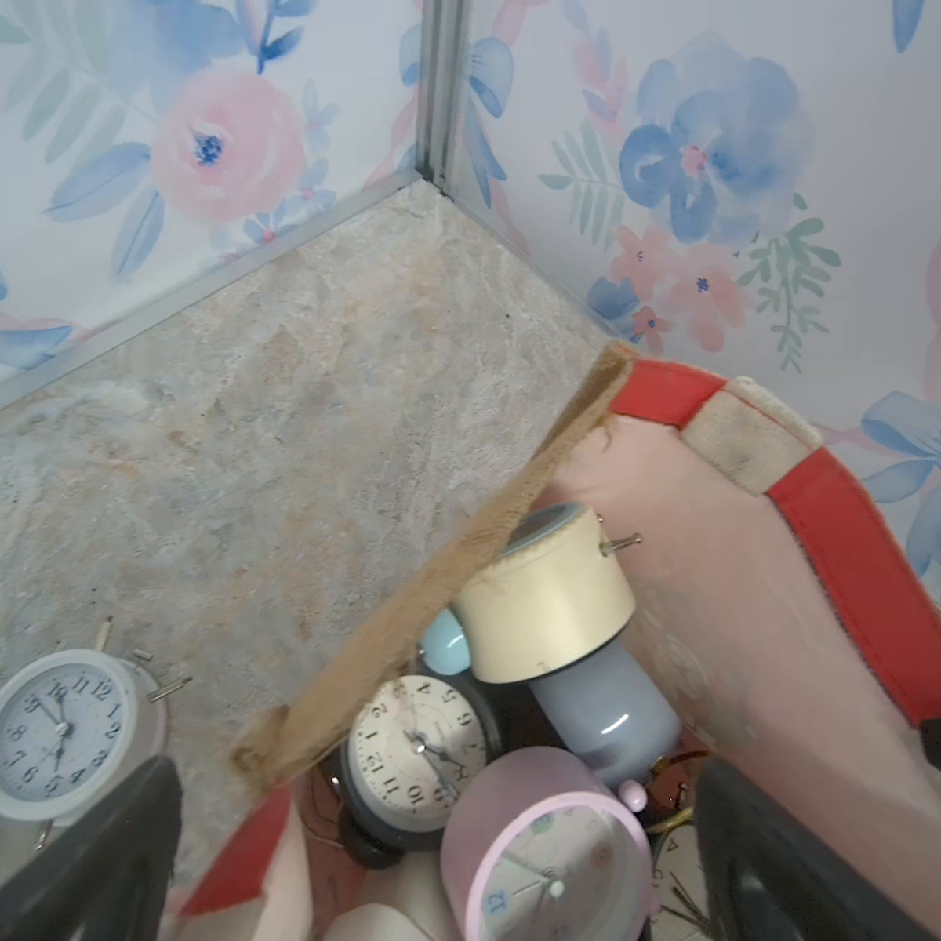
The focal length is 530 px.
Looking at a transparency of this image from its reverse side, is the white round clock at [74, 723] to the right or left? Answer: Right.
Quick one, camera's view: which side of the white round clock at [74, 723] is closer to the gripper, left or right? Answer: Right.
